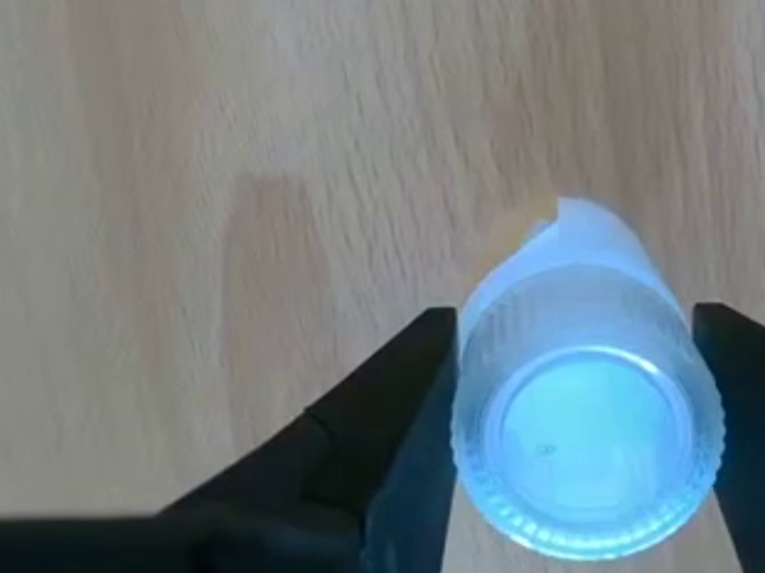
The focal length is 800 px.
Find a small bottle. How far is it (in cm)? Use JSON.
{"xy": [589, 411], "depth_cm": 8.9}
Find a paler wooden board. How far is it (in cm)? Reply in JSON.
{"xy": [173, 35], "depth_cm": 14.4}
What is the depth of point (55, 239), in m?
0.15
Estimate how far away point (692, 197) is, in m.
0.15
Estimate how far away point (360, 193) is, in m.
0.15
